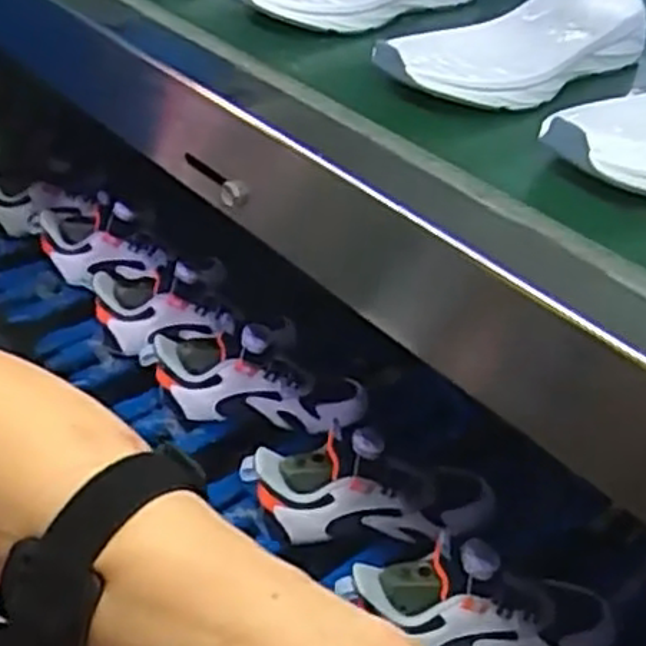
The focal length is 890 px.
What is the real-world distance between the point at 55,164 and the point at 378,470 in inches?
23.91

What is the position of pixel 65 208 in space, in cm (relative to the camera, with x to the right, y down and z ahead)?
(-30.3, -13.5, 105.1)

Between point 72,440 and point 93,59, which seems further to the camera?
point 93,59

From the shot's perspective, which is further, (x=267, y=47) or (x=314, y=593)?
(x=267, y=47)

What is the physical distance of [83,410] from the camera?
1.089 feet

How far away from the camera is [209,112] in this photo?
512mm

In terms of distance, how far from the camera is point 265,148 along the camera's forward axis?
498mm

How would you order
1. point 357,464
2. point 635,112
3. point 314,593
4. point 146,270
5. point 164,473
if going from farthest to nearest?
point 146,270, point 357,464, point 635,112, point 164,473, point 314,593

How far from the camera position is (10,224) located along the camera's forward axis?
42.47 inches

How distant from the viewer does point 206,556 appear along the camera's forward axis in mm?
294

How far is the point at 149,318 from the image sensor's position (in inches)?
35.44

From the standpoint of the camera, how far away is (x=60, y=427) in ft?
1.042

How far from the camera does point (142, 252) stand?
0.984m

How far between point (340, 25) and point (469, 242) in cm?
26.8

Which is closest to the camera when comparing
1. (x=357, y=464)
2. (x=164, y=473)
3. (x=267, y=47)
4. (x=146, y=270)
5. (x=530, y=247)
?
(x=164, y=473)

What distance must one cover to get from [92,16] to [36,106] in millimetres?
475

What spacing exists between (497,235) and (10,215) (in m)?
0.813

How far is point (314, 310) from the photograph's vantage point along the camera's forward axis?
1026mm

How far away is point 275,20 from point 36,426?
37.5 cm

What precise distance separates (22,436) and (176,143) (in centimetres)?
29.1

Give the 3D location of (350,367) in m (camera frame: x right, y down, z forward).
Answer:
(0.029, 0.046, 0.928)

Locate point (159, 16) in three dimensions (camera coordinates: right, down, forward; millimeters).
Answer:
(-114, -214, 614)

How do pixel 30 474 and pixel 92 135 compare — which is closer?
pixel 30 474
